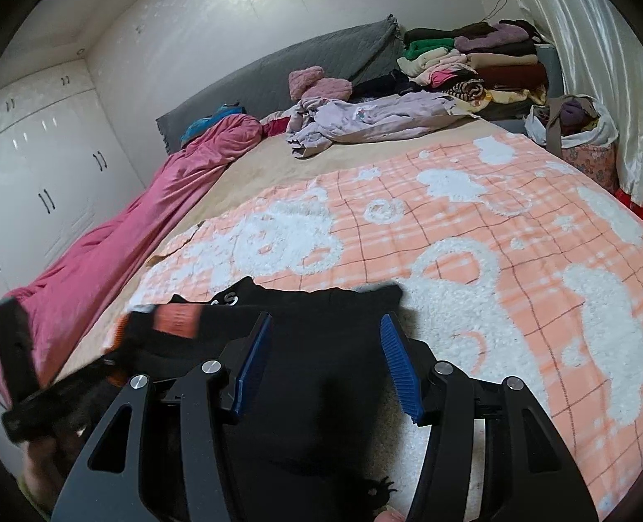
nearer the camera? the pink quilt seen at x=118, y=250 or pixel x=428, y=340 pixel x=428, y=340
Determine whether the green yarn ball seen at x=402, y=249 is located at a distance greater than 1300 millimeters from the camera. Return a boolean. No green yarn ball visible
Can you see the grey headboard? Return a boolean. True
